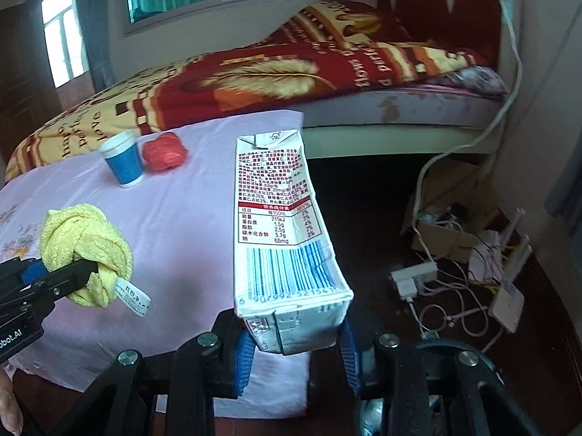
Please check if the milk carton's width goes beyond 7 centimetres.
No.
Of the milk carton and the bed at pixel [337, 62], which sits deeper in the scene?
bed
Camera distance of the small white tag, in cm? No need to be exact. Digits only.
16
